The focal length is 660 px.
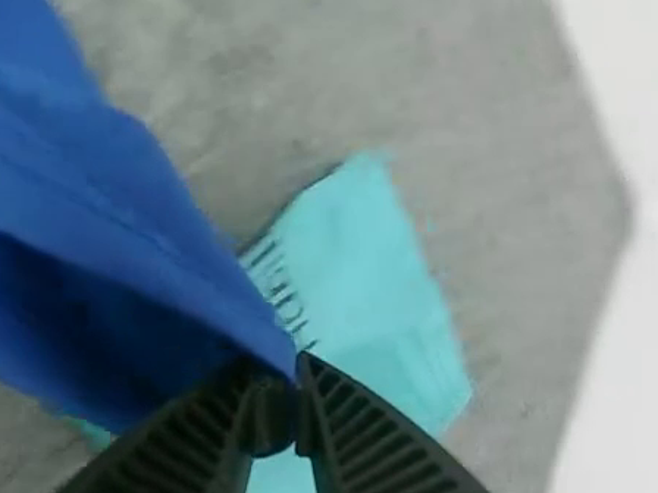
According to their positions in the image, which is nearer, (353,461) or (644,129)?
(353,461)

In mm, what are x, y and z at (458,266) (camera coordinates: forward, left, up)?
(411, -81, -12)

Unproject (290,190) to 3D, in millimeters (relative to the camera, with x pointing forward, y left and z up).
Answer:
(306, 18, 26)

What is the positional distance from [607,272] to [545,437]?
0.166m

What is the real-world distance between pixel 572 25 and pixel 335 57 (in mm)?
267

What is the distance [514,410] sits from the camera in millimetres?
471

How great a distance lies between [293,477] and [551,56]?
14.37 inches

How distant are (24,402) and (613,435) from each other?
455 millimetres

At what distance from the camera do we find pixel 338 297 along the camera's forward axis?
30.1cm

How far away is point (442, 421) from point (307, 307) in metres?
0.107

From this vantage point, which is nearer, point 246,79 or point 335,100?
point 246,79

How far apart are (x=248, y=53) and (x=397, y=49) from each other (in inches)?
4.15

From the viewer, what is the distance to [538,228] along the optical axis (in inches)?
19.17

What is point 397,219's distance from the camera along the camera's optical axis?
1.029ft

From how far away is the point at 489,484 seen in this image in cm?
44.9

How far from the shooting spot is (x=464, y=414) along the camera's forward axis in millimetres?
423

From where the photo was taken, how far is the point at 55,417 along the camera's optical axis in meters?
0.230

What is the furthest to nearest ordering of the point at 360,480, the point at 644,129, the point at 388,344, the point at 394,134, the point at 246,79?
the point at 644,129 → the point at 394,134 → the point at 388,344 → the point at 246,79 → the point at 360,480

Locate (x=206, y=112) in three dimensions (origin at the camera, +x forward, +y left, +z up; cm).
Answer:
(27.1, 5.0, 5.5)

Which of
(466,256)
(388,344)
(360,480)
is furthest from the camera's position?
(466,256)

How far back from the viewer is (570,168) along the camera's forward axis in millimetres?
521

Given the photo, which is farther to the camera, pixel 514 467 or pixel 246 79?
pixel 514 467

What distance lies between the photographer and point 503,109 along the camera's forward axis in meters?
0.444
